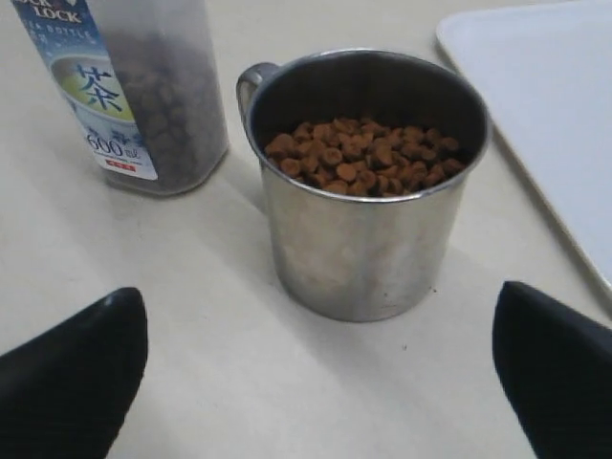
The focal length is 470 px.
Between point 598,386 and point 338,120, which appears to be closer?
point 598,386

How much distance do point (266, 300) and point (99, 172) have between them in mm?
121

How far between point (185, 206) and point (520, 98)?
209mm

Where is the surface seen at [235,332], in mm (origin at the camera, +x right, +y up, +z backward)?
(-28, -49, -190)

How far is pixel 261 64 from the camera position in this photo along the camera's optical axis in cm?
19.5

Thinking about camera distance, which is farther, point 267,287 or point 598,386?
point 267,287

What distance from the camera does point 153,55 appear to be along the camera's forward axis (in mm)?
185

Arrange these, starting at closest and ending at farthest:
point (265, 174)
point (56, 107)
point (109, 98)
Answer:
point (265, 174)
point (109, 98)
point (56, 107)

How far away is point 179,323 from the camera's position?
7.59 inches

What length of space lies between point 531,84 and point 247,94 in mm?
198

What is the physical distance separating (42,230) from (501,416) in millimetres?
212

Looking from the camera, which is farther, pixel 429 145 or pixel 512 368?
pixel 429 145

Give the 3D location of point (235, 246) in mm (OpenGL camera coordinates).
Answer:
(-32, -17, -219)

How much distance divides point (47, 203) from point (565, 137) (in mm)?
277

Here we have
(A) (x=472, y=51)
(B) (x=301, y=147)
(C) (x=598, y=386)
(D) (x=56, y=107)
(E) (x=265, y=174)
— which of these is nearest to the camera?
(C) (x=598, y=386)

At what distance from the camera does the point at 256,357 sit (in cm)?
18.3

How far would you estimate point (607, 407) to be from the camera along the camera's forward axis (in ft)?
0.26

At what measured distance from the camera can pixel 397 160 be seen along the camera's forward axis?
17.3 cm

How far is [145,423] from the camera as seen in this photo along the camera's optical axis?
0.17 meters

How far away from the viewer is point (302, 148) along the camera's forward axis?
0.560ft

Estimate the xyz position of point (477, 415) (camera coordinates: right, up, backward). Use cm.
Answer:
(6.1, -7.3, -16.8)

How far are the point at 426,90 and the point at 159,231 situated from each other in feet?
0.45

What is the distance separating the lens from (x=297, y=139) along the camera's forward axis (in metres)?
0.18
